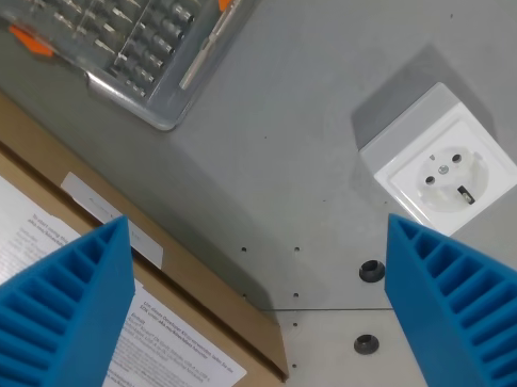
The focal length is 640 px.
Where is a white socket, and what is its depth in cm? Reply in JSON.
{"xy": [441, 162], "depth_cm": 37.1}
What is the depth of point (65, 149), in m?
0.401
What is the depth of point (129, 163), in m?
0.410
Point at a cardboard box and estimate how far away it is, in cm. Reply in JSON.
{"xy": [263, 354], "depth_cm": 40.7}
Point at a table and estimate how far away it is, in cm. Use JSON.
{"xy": [306, 146], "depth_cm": 40.6}
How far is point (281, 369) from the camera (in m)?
0.413
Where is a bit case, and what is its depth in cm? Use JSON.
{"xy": [114, 18], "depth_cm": 35.6}
